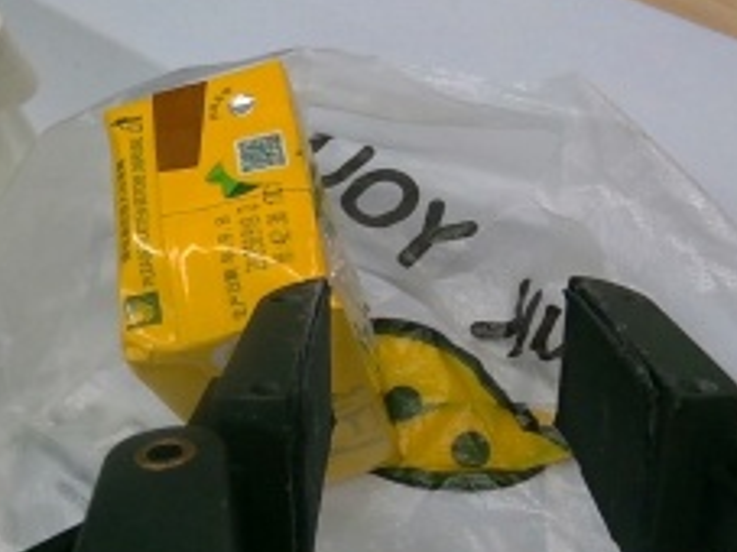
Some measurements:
Q1. Let me know the depth of pixel 387,362.
1. 353 mm
2. 547 mm
3. 228 mm
4. 148 mm
A1. 3

Q2. Let me know the depth of pixel 410,504.
1. 385 mm
2. 206 mm
A2. 2

Q3. Let me know the depth of pixel 511,24.
1. 149 mm
2. 72 mm
3. 307 mm
4. 635 mm
A3. 3

Q4. Let me know the depth of the printed bag at 696,232.
1. 186 mm
2. 263 mm
A4. 1

Q5. Let me know the depth of pixel 702,485.
1. 72 mm
2. 49 mm
A5. 1

Q6. Let me know the depth of pixel 569,82.
1. 285 mm
2. 44 mm
3. 82 mm
4. 153 mm
A6. 1

